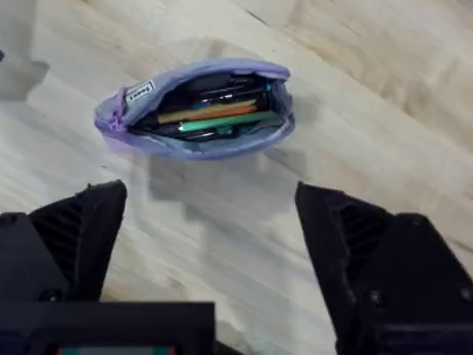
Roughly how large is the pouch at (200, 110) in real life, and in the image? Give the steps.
True span ≈ 21.3 cm
Edge pixels: (95, 122), (291, 100)
Span in pixels = sqrt((291 - 95)^2 + (122 - 100)^2) = 197 px
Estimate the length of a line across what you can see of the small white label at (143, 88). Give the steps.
True span ≈ 3.4 cm
Edge pixels: (125, 98), (154, 84)
Span in pixels = sqrt((154 - 125)^2 + (98 - 84)^2) = 32 px
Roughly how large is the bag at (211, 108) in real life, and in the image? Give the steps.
True span ≈ 21.3 cm
Edge pixels: (95, 122), (291, 100)
Span in pixels = sqrt((291 - 95)^2 + (122 - 100)^2) = 197 px
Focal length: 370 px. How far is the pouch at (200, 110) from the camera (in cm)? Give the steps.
Distance = focal length * true span / span in pixels = 370 * 21.3 / 197 = 40.0 cm
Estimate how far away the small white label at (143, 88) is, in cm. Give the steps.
Distance = focal length * true span / span in pixels = 370 * 3.4 / 32 = 39.3 cm
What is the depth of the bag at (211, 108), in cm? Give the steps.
Distance = focal length * true span / span in pixels = 370 * 21.3 / 197 = 40.0 cm
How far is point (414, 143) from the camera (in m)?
0.477
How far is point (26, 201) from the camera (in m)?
0.461
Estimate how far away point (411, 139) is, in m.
0.476
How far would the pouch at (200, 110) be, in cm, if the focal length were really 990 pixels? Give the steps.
Distance = focal length * true span / span in pixels = 990 * 21.3 / 197 = 107.0 cm
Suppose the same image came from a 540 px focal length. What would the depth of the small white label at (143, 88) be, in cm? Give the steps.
Distance = focal length * true span / span in pixels = 540 * 3.4 / 32 = 57.4 cm
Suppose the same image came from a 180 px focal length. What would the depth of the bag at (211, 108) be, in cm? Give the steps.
Distance = focal length * true span / span in pixels = 180 * 21.3 / 197 = 19.5 cm
